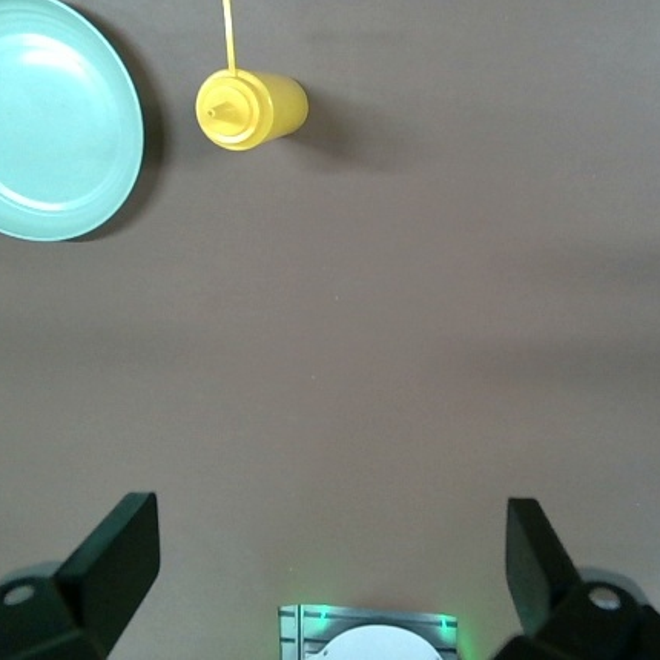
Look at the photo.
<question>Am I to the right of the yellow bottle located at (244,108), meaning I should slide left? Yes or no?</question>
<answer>Yes.</answer>
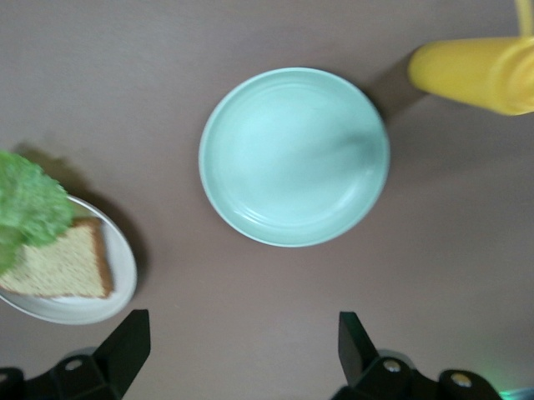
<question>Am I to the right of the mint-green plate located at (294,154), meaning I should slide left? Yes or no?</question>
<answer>No.</answer>
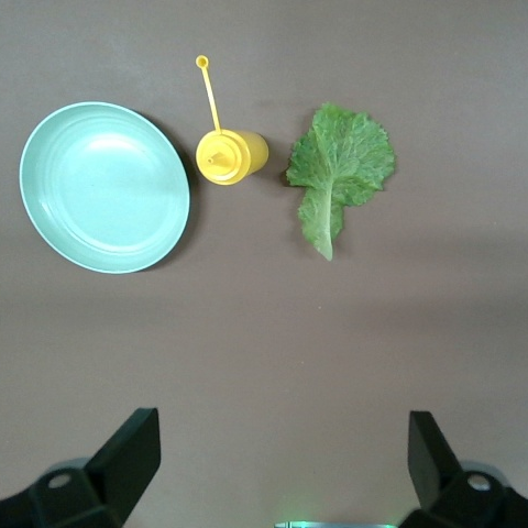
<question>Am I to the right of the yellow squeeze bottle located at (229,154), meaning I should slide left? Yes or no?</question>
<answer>Yes.</answer>
